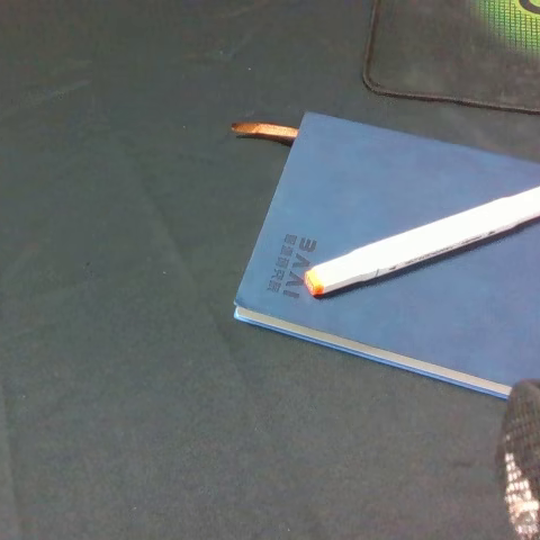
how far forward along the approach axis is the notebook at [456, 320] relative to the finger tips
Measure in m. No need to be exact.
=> about 0.23 meters
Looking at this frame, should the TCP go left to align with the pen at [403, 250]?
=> no
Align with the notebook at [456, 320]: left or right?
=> right
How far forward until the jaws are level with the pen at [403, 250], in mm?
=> about 253 millimeters
